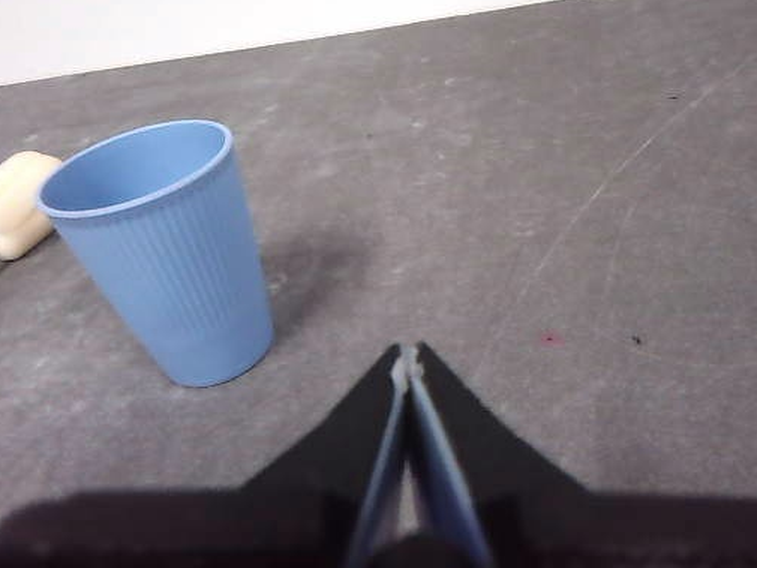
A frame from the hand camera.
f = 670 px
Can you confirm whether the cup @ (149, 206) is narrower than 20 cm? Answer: Yes
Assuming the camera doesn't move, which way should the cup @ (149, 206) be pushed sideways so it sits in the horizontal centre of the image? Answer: Right
